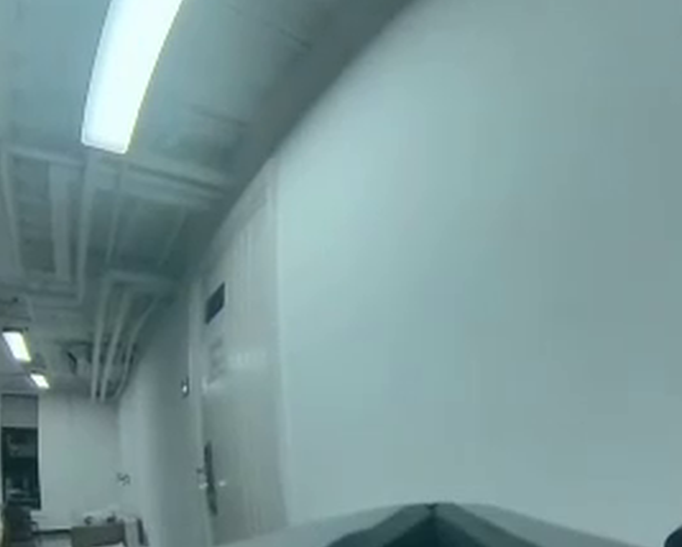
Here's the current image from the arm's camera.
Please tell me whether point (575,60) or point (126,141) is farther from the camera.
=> point (126,141)
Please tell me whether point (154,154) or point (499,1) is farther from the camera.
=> point (154,154)
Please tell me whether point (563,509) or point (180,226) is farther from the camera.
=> point (180,226)
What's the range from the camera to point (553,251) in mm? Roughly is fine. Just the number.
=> 464
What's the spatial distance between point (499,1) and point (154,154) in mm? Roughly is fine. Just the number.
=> 1323
